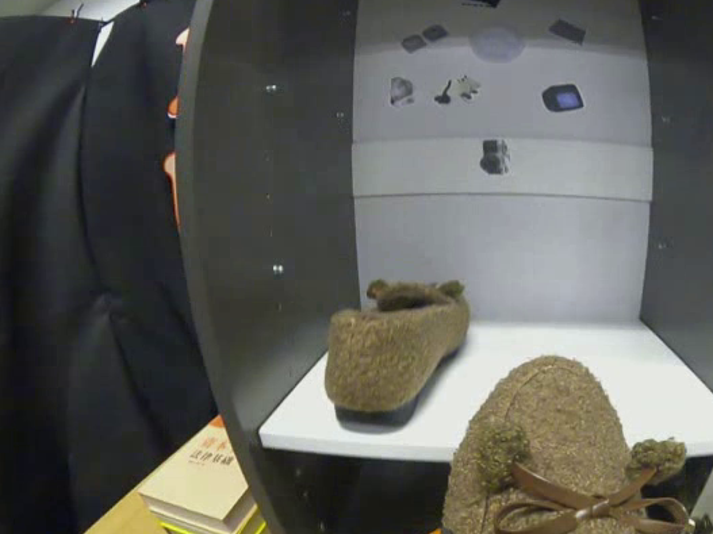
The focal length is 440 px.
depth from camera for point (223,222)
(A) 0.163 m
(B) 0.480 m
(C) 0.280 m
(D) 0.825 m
(C)
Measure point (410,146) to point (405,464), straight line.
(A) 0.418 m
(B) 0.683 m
(A)
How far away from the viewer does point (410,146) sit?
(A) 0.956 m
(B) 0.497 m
(B)
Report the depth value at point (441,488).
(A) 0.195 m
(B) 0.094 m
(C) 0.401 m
(C)
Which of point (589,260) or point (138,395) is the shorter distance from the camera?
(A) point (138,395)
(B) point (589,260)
(B)
